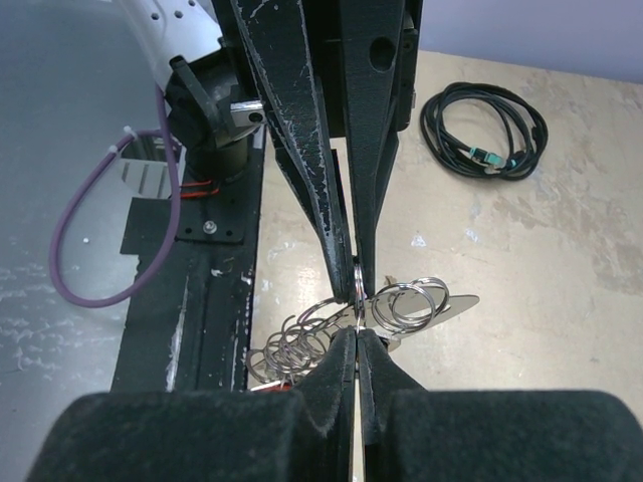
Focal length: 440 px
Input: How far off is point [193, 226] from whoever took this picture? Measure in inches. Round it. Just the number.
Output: 18
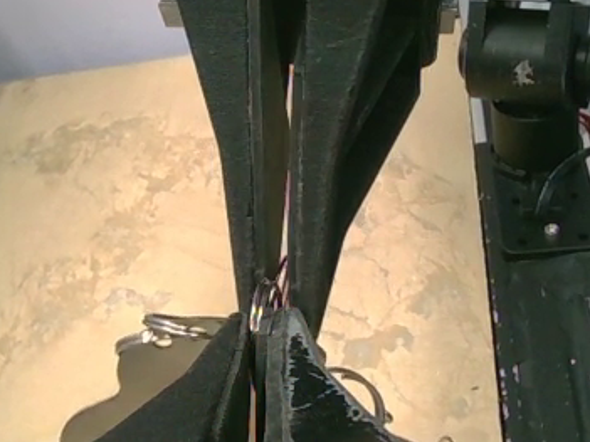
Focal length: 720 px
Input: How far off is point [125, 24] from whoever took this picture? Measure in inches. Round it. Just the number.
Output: 33
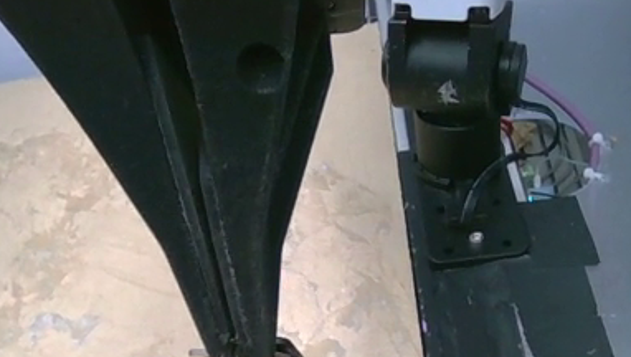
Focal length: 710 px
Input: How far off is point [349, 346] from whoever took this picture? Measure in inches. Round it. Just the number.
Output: 19
